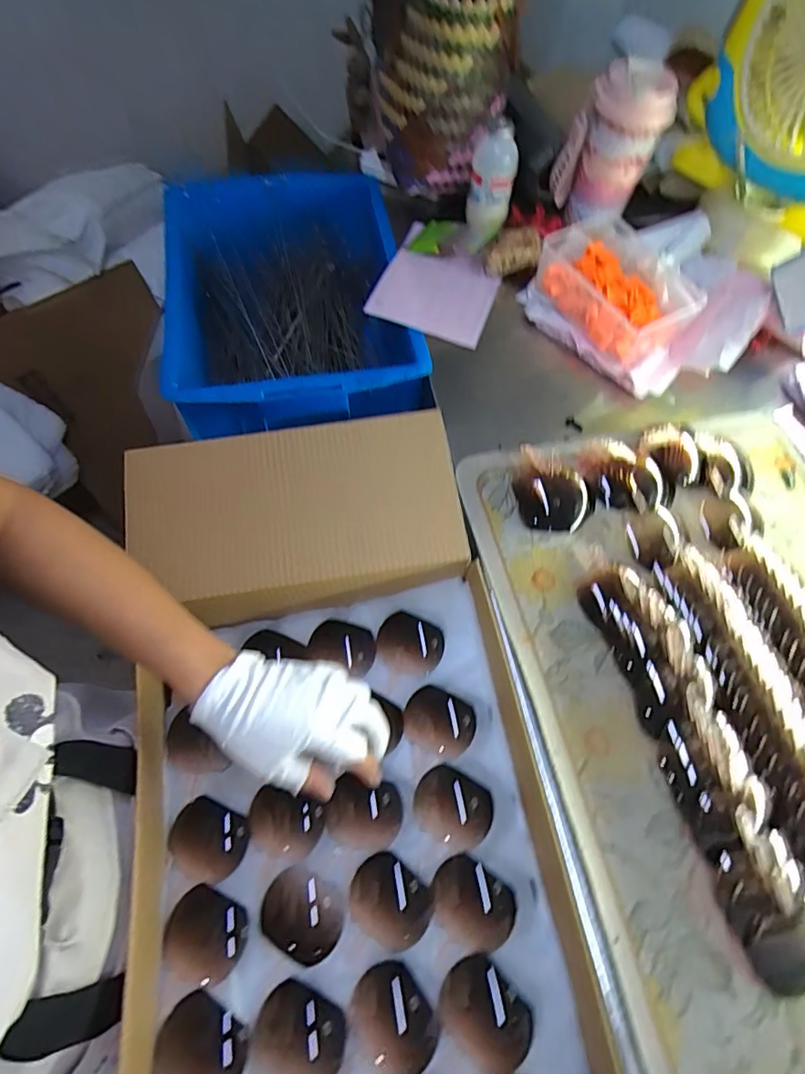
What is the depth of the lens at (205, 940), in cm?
41.3
